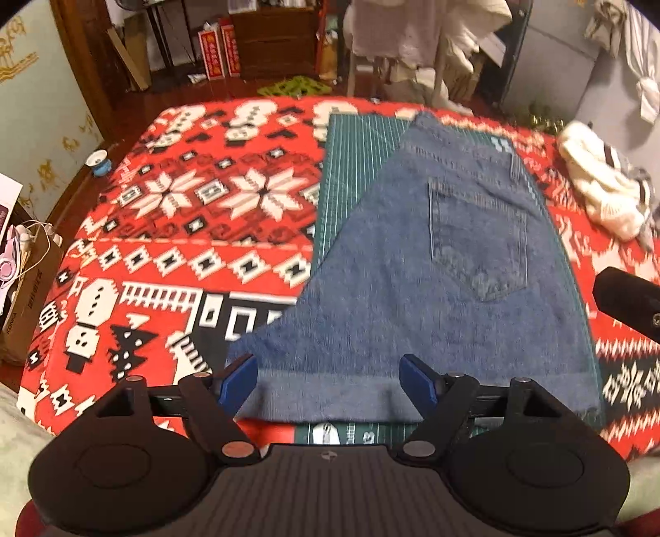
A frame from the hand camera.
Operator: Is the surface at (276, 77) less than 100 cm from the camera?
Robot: Nope.
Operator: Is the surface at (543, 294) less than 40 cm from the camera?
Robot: Yep.
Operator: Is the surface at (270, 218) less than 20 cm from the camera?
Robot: Nope.
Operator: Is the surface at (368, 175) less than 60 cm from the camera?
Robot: Yep.
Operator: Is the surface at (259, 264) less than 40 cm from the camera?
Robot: Yep.
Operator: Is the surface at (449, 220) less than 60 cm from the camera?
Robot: Yep.
